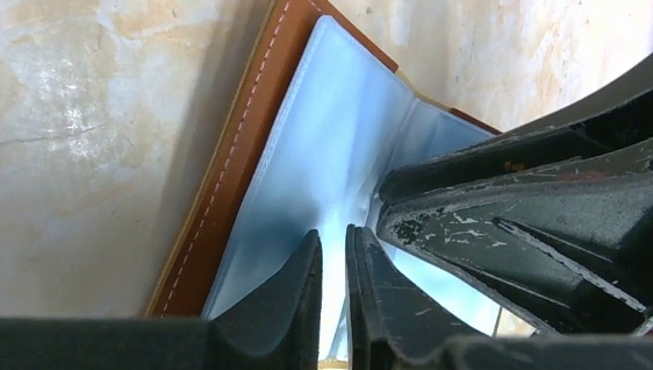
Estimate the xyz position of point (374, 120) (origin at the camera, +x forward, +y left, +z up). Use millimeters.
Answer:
(159, -15, 21)

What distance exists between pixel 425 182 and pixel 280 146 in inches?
2.33

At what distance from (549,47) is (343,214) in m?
0.208

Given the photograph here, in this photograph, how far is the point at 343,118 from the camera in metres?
0.147

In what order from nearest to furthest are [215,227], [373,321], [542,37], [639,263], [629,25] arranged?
[373,321]
[215,227]
[639,263]
[542,37]
[629,25]

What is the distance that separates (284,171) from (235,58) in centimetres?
3.2

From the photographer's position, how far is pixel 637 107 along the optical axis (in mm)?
149

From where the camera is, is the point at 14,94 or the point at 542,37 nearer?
the point at 14,94

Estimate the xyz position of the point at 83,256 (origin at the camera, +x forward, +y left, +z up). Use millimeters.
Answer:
(103, 50, -15)

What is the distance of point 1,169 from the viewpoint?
8.8 centimetres

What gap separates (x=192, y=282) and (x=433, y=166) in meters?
0.087

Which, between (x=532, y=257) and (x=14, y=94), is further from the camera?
(x=532, y=257)

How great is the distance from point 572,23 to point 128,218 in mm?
315

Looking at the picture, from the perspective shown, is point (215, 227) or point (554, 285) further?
point (554, 285)

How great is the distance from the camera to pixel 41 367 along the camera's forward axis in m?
0.034

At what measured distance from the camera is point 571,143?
0.156 m

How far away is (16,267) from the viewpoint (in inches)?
3.70

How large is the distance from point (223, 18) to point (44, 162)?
0.050 metres

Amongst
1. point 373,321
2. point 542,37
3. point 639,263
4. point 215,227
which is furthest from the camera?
point 542,37

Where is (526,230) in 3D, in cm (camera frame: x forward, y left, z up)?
(14.7, -5.9, -1.4)

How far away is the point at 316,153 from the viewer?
0.142m

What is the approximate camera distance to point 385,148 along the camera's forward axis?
168 mm

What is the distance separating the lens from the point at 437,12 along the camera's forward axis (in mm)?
189
